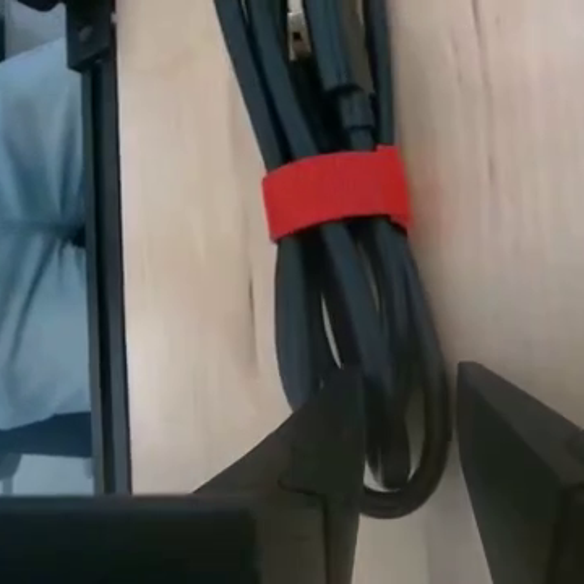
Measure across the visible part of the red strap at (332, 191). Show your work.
Real span ≈ 2.9 cm
Edge pixels: (263, 198), (408, 185)
Span in the image = √((408 − 263)² + (198 − 185)²) = 146 px
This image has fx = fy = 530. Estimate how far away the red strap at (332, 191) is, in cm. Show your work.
Distance from the camera = focal length × real span ÷ span in the image = 530 × 2.9 ÷ 146 = 10.5 cm
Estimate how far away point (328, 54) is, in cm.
10.2
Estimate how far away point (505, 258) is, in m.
0.10
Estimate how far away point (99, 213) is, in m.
0.18
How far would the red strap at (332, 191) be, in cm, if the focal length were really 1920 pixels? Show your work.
Distance from the camera = focal length × real span ÷ span in the image = 1920 × 2.9 ÷ 146 = 38.1 cm
